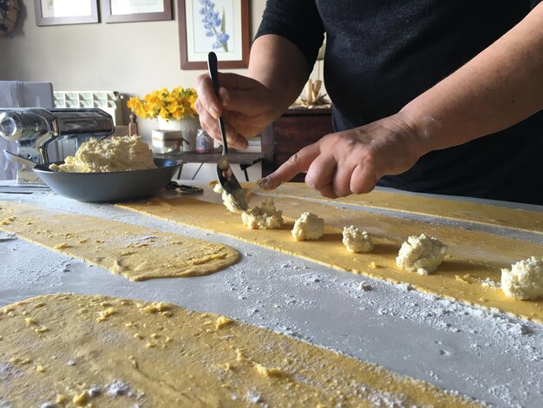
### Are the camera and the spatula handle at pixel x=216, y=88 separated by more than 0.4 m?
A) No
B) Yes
B

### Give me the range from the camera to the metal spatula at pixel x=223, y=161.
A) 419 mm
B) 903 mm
B

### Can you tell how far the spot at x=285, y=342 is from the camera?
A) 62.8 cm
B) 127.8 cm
A

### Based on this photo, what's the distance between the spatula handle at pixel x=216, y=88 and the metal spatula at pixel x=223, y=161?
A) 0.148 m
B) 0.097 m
B

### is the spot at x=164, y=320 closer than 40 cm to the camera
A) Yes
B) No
B

